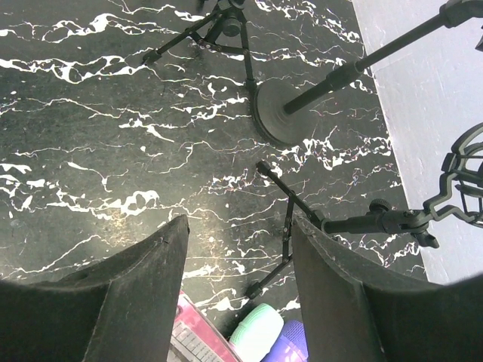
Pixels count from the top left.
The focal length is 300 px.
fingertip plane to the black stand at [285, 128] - 27.1 centimetres
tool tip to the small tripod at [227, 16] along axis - 27.9 centimetres
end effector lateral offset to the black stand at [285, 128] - Right: 6.7 centimetres
